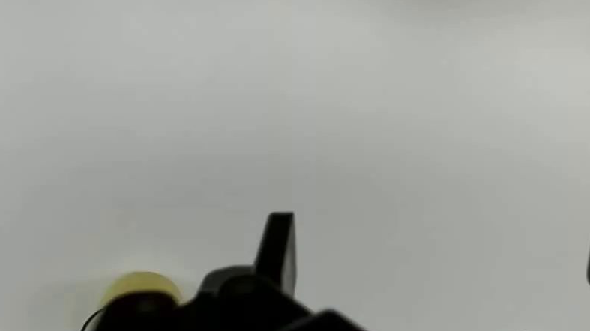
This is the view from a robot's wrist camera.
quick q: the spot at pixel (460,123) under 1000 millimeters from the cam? Yes.
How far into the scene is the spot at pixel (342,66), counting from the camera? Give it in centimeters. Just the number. 60.0
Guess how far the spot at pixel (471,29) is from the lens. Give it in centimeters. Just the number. 60.8
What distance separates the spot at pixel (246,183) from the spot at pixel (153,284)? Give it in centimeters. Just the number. 14.9
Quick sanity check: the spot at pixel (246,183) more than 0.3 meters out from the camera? Yes.
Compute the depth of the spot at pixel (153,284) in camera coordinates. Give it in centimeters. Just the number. 61.7
